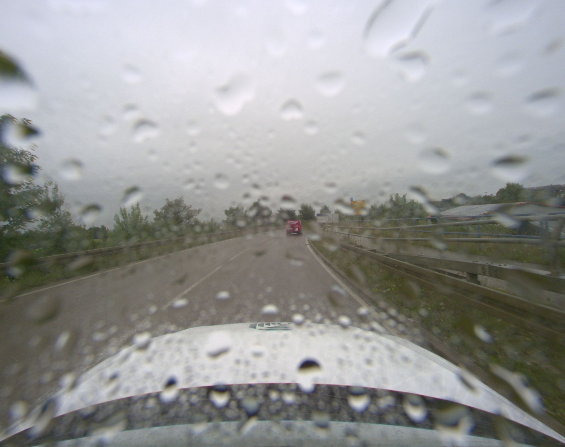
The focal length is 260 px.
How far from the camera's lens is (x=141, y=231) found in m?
20.4

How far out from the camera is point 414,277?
4796 millimetres

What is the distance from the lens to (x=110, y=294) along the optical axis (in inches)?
222

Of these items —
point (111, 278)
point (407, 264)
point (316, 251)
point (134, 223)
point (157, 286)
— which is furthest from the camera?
point (134, 223)

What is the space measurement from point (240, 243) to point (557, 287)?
1869cm

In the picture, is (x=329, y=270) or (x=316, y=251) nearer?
(x=329, y=270)

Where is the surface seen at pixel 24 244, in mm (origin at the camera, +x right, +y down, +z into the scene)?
(-10134, 826, 9760)

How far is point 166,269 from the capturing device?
886 cm

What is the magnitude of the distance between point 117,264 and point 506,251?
13.2 m

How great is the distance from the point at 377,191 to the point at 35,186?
70.2 m

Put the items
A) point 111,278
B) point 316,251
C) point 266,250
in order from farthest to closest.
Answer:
1. point 266,250
2. point 316,251
3. point 111,278

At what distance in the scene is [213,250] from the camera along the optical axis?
1518 cm

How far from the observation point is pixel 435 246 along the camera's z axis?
10.8 metres

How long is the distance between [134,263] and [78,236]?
716cm

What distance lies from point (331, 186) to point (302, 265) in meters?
65.7

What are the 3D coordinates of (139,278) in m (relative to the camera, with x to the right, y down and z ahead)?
(-4.11, 1.55, 7.35)

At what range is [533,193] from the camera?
69.5 meters

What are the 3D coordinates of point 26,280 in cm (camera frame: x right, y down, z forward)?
(-697, 151, 678)

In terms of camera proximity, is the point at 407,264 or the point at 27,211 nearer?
the point at 407,264

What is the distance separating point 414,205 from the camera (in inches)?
1363

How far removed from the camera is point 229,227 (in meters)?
38.8

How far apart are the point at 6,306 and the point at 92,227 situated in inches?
619

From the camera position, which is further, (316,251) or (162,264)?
(316,251)
